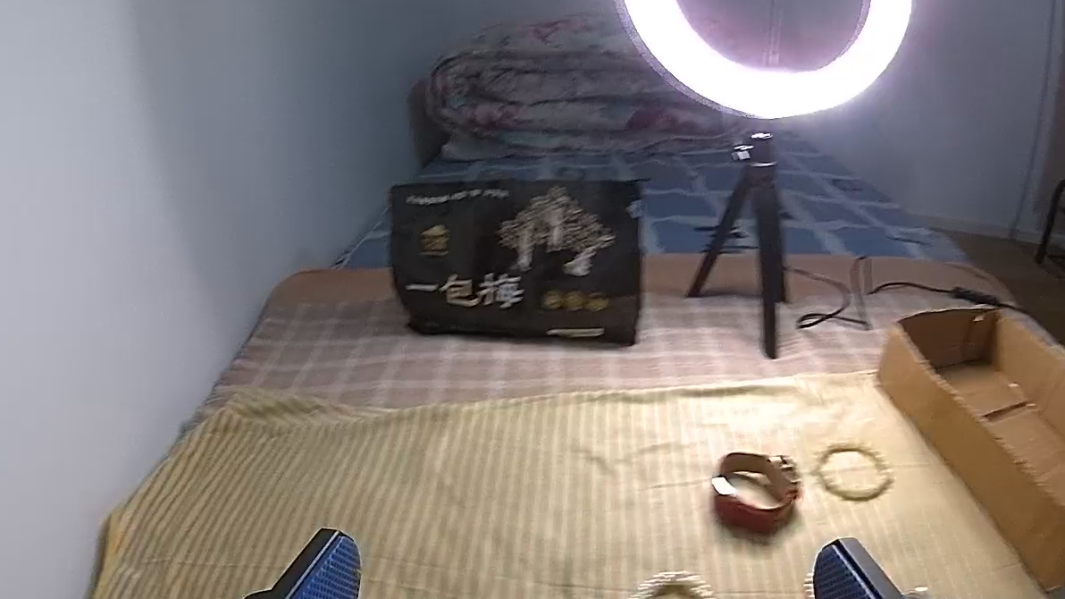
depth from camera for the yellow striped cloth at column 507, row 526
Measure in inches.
about 13.3 in
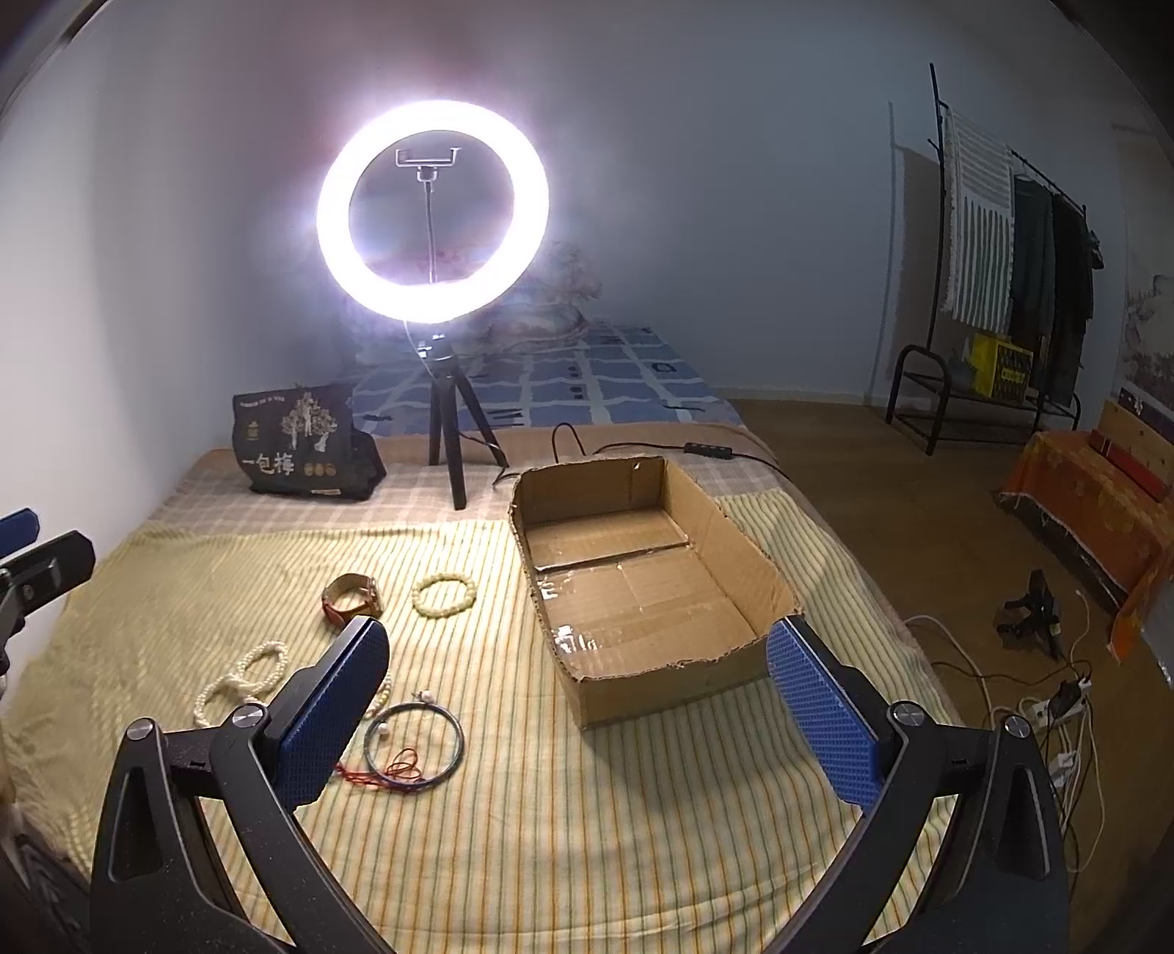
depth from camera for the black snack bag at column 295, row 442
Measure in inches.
about 20.1 in
